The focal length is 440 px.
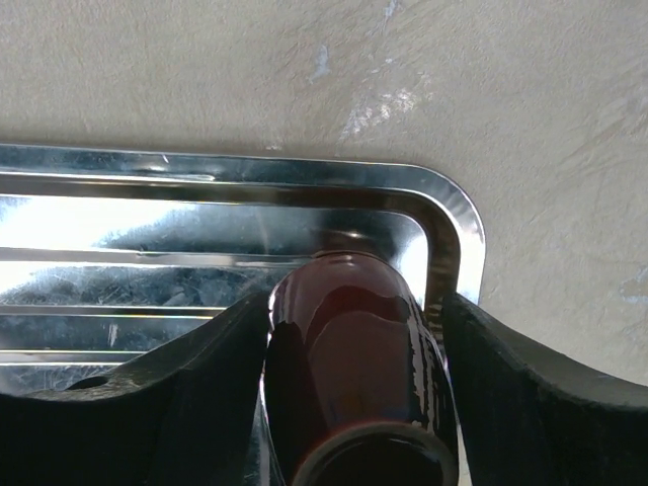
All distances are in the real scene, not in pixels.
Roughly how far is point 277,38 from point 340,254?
3.18 inches

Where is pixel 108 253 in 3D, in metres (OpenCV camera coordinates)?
(-0.082, 0.004, 0.175)

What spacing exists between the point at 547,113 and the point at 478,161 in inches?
1.27

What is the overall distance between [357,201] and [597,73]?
0.346 ft

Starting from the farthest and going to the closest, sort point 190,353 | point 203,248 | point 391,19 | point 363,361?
point 203,248
point 391,19
point 363,361
point 190,353

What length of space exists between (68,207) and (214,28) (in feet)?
0.276

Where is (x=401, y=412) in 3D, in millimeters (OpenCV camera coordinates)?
(20, 44, 112)

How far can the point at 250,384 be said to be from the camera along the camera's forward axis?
130 millimetres

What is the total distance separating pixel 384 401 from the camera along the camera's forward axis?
0.373ft

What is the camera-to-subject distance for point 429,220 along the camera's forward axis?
17.1 centimetres

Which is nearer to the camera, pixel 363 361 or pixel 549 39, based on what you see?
pixel 363 361

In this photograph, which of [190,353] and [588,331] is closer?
[190,353]

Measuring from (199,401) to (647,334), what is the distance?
0.675ft

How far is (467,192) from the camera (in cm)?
17.3

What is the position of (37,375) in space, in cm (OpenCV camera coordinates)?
(-11.9, 5.5, 19.0)

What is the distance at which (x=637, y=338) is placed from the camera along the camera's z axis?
0.195 metres

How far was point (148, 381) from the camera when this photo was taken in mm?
83

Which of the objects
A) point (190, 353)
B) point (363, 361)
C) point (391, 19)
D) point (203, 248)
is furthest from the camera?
point (203, 248)

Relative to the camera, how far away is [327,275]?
15.7 centimetres

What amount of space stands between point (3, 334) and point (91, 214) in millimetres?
65

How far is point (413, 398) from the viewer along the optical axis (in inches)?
4.57

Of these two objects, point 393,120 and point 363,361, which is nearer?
point 363,361

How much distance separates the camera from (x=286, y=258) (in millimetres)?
178
